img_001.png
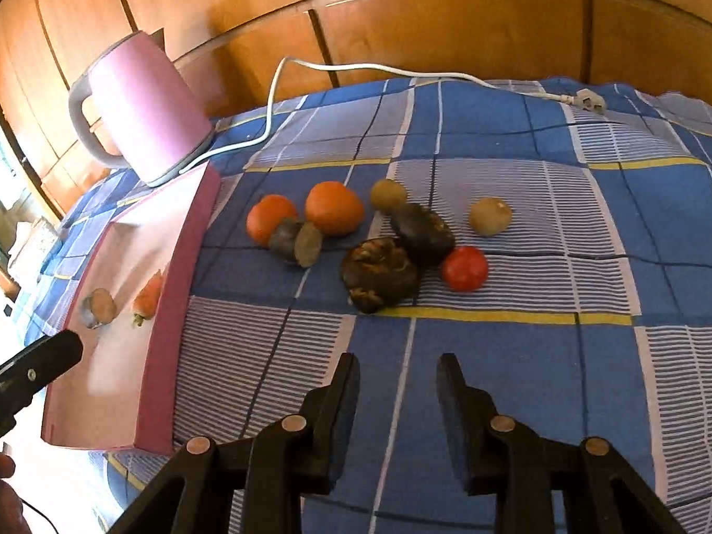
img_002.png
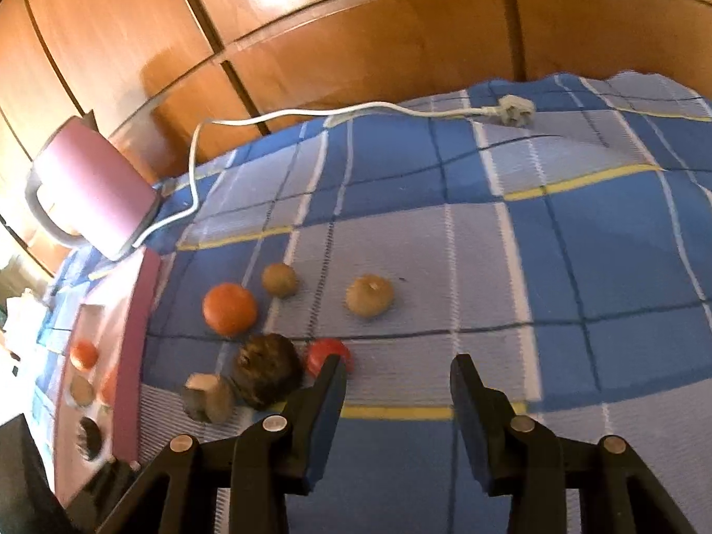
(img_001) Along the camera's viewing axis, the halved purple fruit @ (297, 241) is 0.196 m out.
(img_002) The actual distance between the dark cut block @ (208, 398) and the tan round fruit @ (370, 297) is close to 0.121 m.
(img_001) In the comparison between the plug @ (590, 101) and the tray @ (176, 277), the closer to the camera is the tray.
